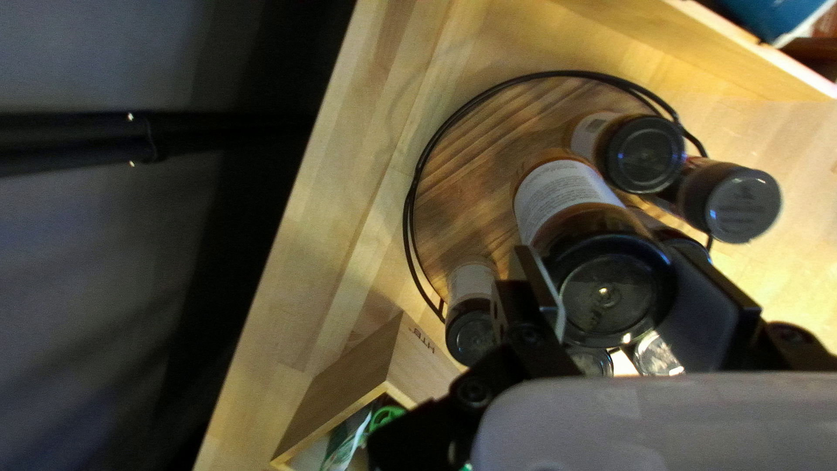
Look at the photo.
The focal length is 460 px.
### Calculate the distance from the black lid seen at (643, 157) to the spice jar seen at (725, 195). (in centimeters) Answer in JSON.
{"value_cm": 5.0}

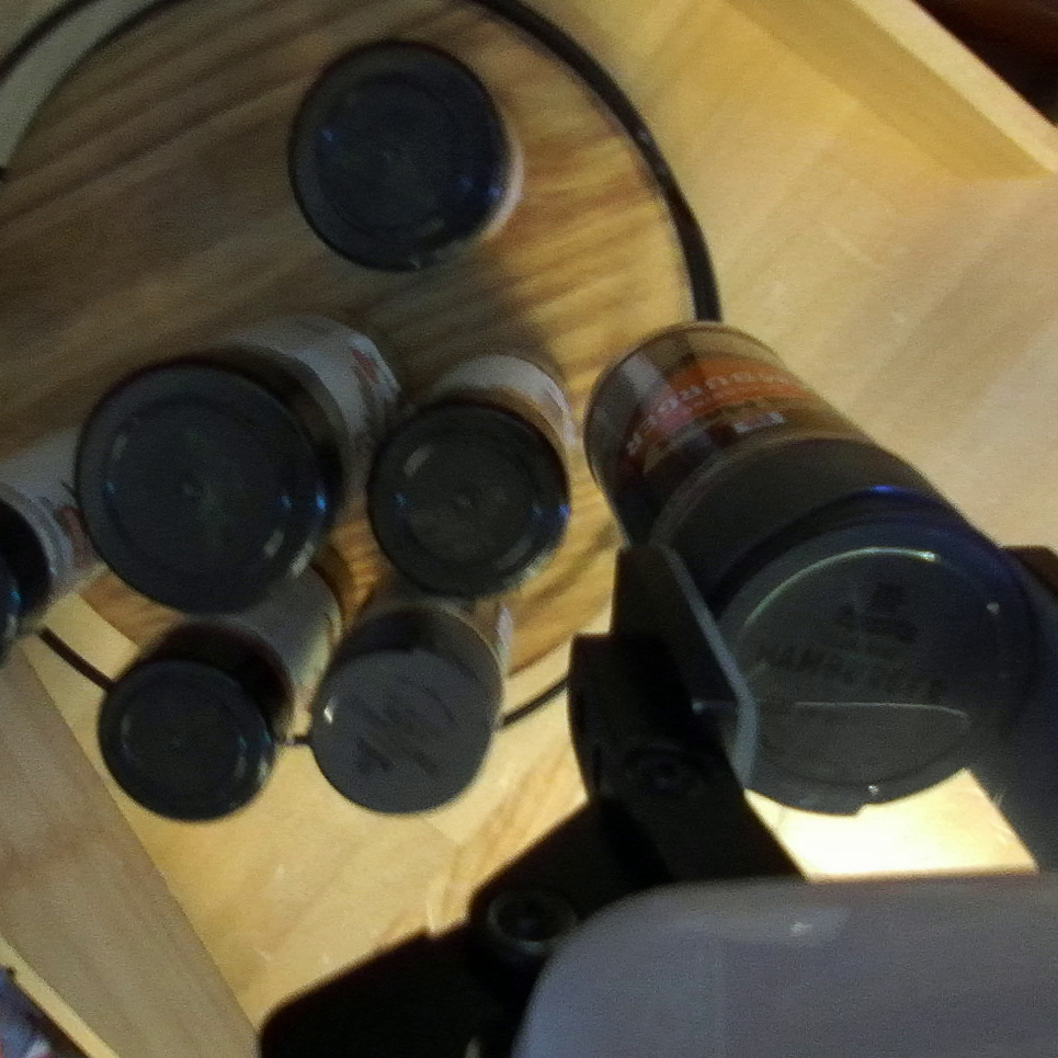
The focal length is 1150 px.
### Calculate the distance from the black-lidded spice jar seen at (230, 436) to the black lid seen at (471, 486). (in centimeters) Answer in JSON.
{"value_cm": 5.3}

